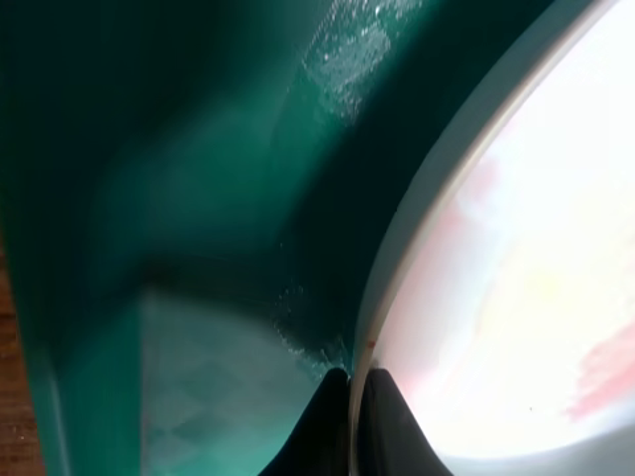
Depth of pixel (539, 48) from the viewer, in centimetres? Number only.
6.7

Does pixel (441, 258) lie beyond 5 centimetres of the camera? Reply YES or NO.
YES

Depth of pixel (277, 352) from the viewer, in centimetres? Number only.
9.5

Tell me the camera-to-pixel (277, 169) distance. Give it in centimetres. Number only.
7.2

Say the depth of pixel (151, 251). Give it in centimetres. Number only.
7.7

